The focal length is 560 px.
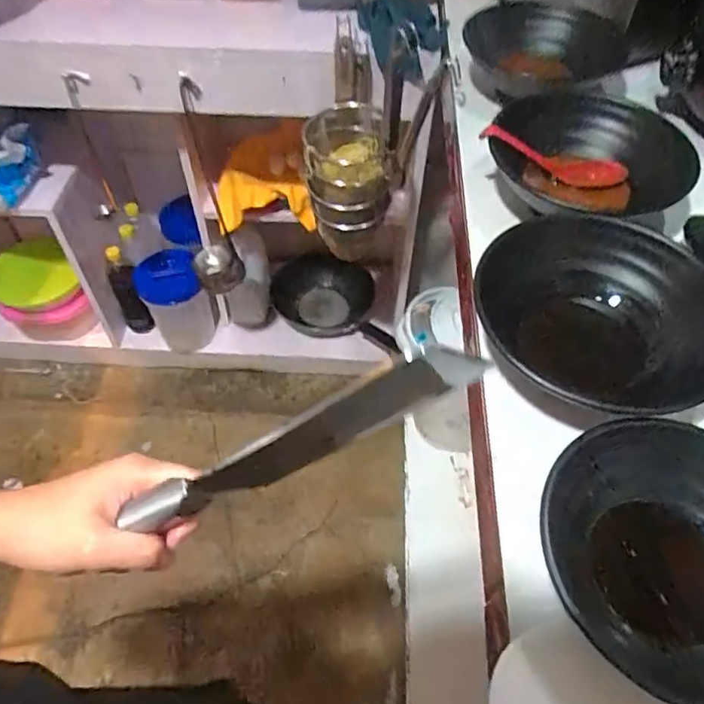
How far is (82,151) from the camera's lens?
107.6cm

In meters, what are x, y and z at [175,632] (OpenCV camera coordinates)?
(-0.378, 0.599, 1.201)

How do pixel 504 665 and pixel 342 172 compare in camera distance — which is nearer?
pixel 504 665

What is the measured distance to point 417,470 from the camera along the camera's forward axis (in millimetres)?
1345

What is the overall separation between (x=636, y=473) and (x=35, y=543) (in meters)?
0.38

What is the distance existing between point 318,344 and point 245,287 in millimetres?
278

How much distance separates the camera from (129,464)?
32.0 cm

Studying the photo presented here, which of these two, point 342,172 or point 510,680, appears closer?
point 510,680

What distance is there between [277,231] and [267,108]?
1.137ft

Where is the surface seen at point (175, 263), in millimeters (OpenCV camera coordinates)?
(-438, -219, 1387)

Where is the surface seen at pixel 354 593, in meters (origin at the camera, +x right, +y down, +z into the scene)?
(0.005, 0.534, 1.248)

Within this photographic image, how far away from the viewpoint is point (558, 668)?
1.145ft

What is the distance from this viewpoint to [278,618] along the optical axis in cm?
123.4

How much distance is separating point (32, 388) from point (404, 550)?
107.1 centimetres

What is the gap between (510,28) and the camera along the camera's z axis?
2.365 ft

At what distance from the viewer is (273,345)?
1601 mm

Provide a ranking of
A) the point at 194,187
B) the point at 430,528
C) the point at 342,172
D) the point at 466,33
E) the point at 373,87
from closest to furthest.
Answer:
the point at 466,33, the point at 342,172, the point at 373,87, the point at 194,187, the point at 430,528

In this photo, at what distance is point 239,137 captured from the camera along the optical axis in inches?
49.87

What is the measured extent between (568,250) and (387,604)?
0.98 metres

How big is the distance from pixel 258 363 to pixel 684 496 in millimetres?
1228

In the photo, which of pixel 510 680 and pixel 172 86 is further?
pixel 172 86

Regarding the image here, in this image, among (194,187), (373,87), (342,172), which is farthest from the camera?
(194,187)

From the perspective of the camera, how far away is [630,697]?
13.20 inches
